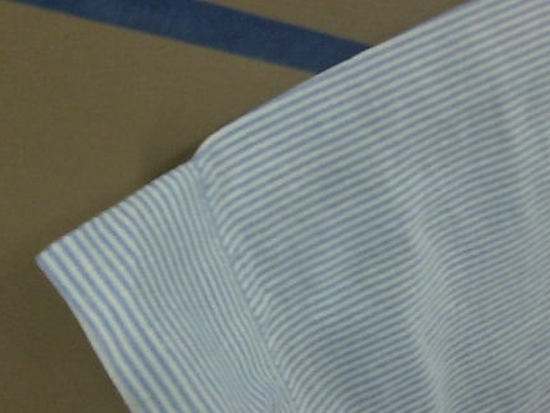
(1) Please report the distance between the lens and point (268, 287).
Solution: 15.5 centimeters
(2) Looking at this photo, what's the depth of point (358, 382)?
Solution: 17.0 centimeters
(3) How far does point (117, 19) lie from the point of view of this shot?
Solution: 13.5 centimeters
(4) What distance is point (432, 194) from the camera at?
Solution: 17.1 centimeters
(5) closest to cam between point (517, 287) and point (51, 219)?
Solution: Point (51, 219)
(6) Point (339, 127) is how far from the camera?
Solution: 15.7 centimeters
